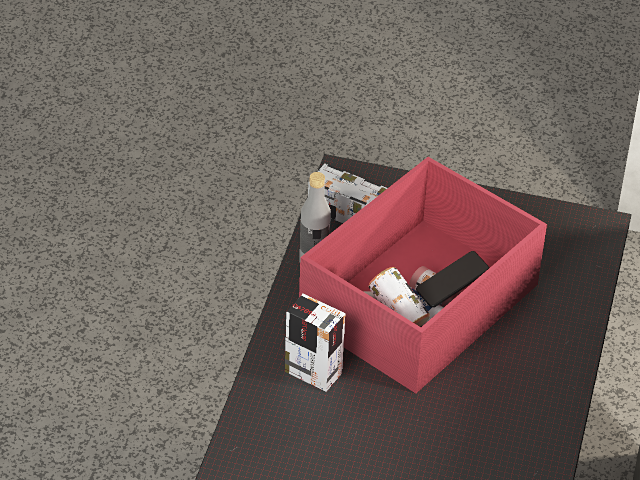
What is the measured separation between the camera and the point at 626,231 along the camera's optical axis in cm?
419.5

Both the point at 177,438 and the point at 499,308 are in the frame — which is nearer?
the point at 499,308

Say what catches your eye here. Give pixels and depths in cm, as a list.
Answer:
- phone (452,279): 394.4 cm
- can (398,296): 385.3 cm

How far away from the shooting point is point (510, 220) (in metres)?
4.007

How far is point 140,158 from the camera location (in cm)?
545.9

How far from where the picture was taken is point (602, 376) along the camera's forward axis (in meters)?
4.928

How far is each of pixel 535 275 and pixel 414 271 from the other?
0.811 feet

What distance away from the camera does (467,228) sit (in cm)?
411.2

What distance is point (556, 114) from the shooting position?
5.649 metres

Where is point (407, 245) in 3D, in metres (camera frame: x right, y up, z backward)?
(0.182, -0.011, -4.139)

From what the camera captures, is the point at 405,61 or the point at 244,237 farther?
the point at 405,61

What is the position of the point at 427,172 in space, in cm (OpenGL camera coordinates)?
(22.1, 13.9, -410.1)

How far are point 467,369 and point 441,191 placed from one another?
0.412 m

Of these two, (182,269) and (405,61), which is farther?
(405,61)

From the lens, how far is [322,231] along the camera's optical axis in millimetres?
4009

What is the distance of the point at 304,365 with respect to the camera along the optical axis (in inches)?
150.77

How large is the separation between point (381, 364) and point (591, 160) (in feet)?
5.956

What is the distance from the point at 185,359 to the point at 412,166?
0.941 m
